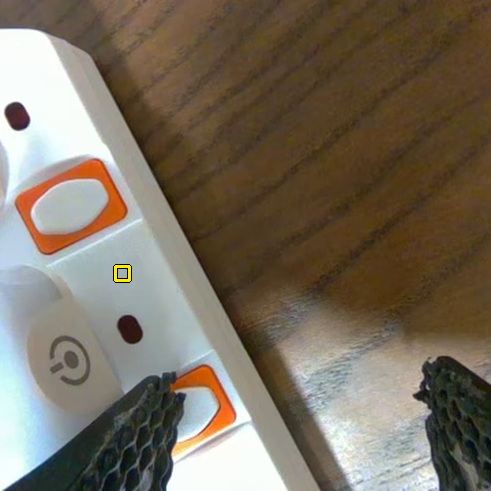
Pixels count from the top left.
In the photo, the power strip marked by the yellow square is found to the left of the gripper.
